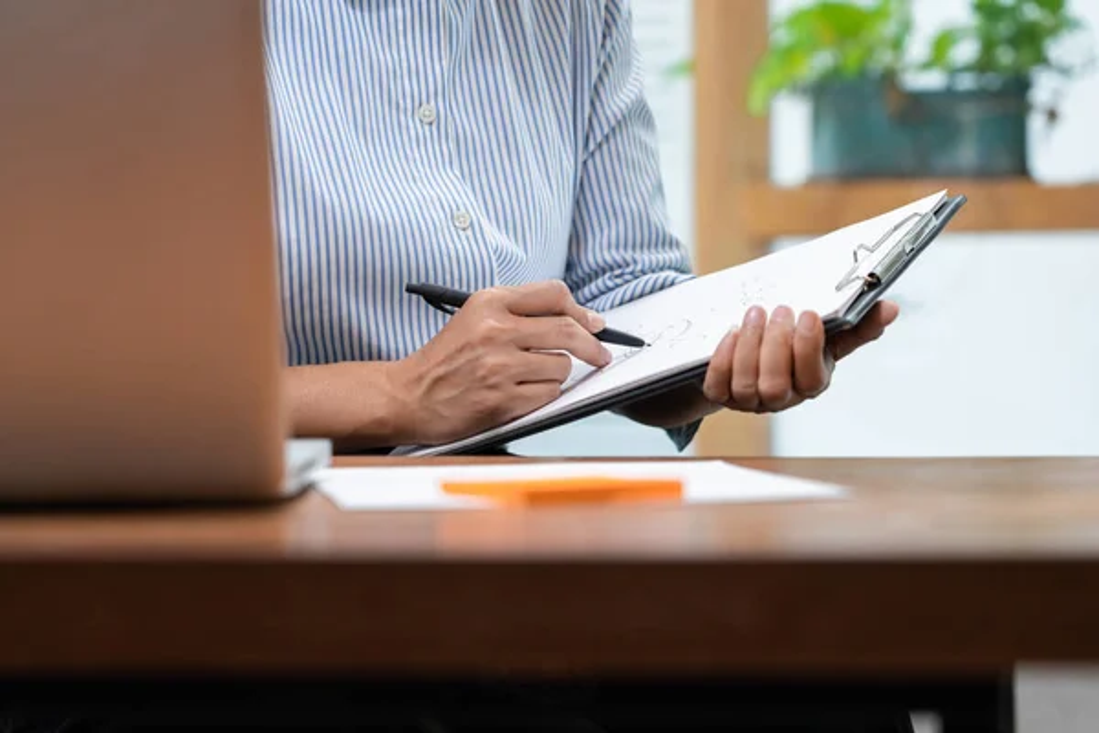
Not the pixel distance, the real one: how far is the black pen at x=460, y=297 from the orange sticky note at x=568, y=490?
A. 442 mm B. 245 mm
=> A
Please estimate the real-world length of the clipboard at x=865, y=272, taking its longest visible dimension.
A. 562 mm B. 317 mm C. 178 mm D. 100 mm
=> B
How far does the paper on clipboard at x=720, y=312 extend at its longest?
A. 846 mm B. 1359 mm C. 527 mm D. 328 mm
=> D
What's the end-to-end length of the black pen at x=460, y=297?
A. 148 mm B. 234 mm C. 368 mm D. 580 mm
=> A
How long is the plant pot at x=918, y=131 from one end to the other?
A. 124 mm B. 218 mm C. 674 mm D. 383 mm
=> B
